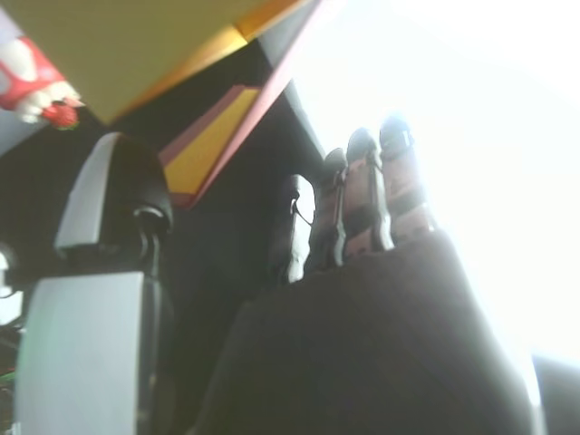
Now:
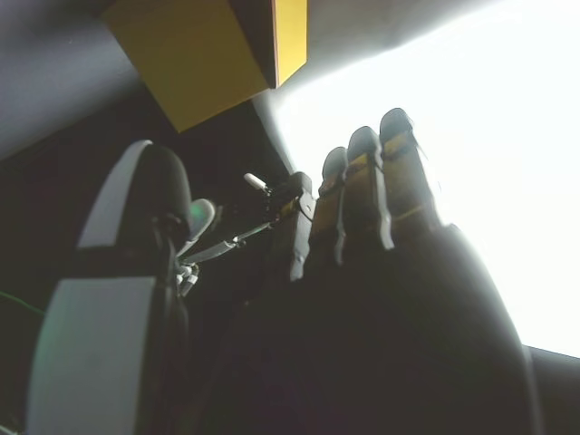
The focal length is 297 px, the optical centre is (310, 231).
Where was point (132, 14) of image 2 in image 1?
out of view
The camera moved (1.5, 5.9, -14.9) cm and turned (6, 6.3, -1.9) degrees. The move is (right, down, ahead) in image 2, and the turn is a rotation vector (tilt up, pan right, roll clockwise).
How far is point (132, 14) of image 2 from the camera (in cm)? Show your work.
Same point in image 1: out of view, so can't triangulate
Depth by eye ≈ 21.0 cm
